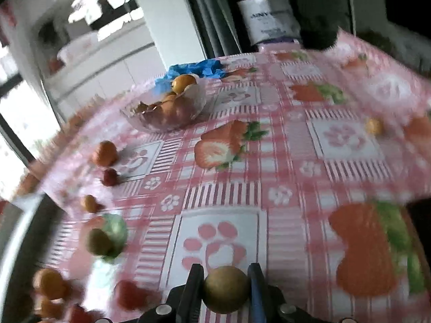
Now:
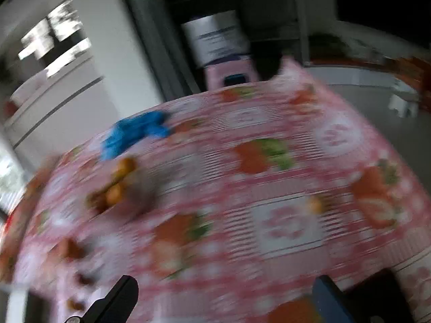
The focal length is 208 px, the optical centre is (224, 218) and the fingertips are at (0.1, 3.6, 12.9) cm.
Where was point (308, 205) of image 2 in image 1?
[366, 128]
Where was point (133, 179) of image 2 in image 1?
[192, 91]
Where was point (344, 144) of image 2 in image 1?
[393, 97]
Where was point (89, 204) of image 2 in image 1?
[137, 113]
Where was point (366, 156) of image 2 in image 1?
[414, 105]
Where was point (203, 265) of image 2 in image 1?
[256, 160]
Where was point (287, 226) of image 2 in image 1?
[347, 139]
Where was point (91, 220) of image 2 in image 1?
[132, 134]
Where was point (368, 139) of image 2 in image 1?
[416, 93]
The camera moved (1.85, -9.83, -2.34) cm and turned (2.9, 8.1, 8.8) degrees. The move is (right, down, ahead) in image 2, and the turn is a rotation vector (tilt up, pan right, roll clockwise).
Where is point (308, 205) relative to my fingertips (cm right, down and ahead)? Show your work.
Match in image 1: (366, 128)
Lens distortion: too large to triangulate
Depth by eye ≈ 23.1 cm
Right of the camera ≈ 10.0 cm
Down from the camera ≈ -1.5 cm
Offset = (right, down, depth) - fingertips = (10.0, -1.5, 23.1) - (0.1, 3.6, 12.9) = (9.9, -5.1, 10.2) cm
If I closed now, would that point be between the fingertips? no
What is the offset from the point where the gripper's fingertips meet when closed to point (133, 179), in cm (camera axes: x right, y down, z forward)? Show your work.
Match in image 1: (192, 91)
Lens distortion: too large to triangulate
Depth by eye ≈ 26.2 cm
Right of the camera ≈ -12.5 cm
Down from the camera ≈ -5.4 cm
Offset = (right, down, depth) - fingertips = (-12.5, -5.4, 26.2) - (0.1, 3.6, 12.9) = (-12.6, -9.0, 13.3) cm
If I closed now, would that point be between the fingertips? no
